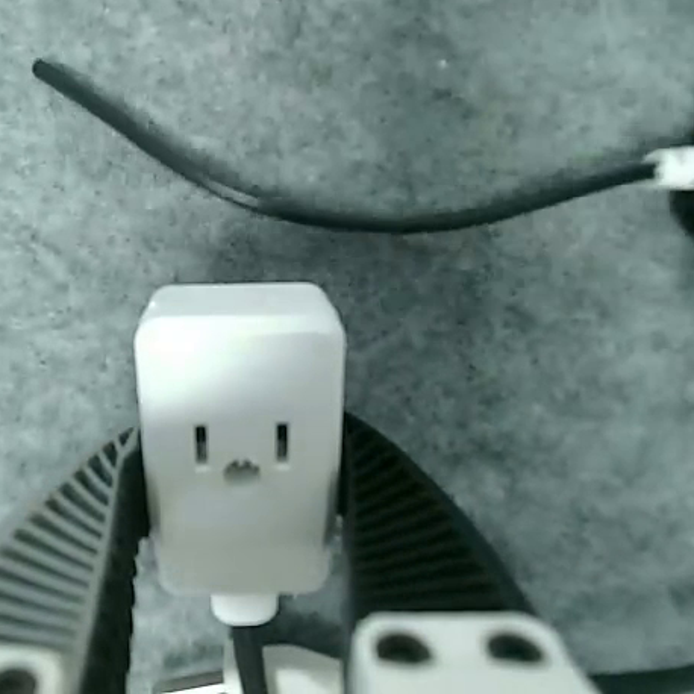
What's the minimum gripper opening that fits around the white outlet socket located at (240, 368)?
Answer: 3.1 centimetres
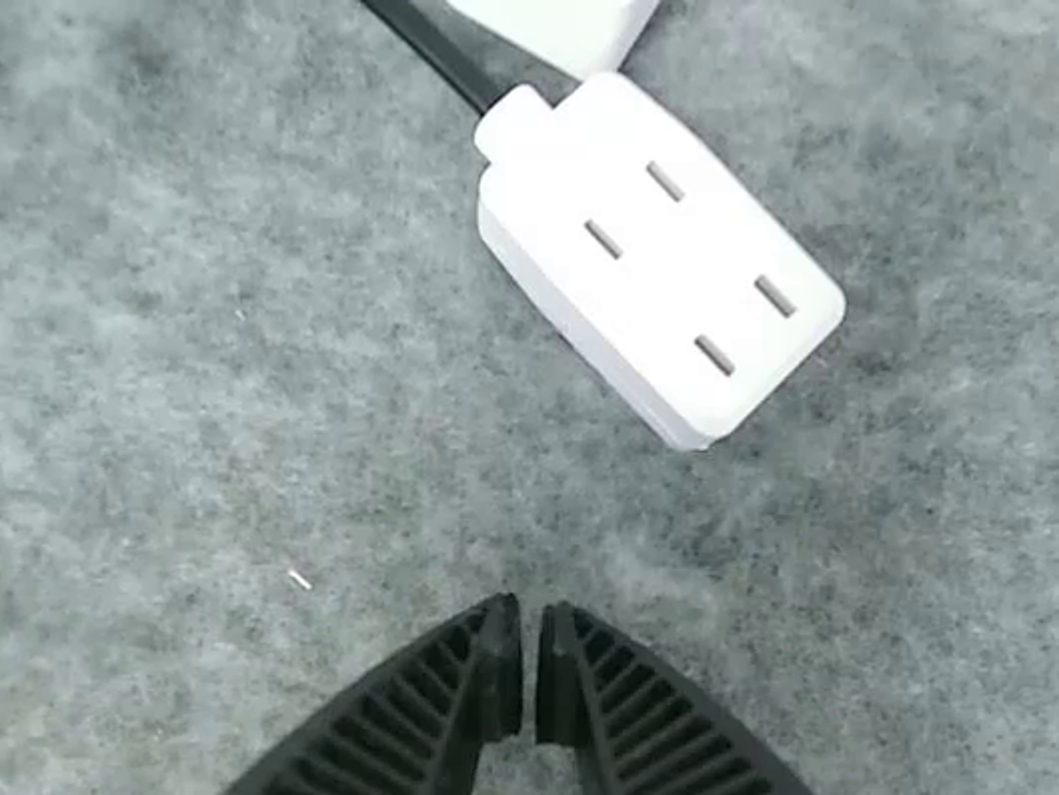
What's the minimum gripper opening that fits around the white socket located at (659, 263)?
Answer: 3.4 centimetres
